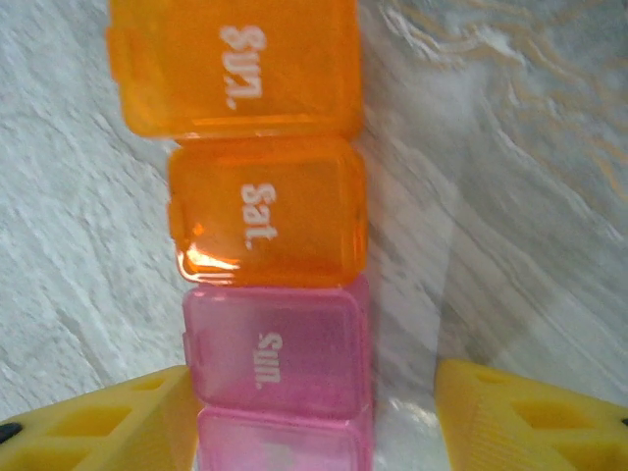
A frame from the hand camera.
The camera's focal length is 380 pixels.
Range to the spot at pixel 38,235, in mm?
121

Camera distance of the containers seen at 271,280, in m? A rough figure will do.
0.08

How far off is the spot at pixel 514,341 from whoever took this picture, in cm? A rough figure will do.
9

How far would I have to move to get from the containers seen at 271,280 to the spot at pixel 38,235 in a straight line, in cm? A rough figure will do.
9

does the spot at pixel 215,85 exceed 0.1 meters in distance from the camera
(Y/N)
N.

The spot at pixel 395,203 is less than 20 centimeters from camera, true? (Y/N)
Y.

